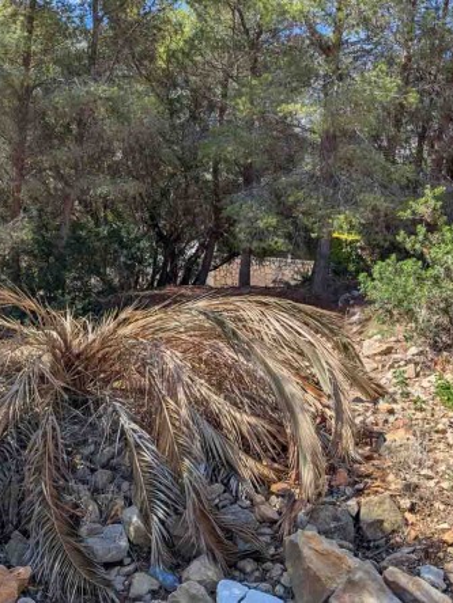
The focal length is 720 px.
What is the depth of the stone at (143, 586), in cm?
314.8
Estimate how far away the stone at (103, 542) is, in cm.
332.0
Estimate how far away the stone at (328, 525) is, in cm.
345.9
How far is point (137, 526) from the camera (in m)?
3.38
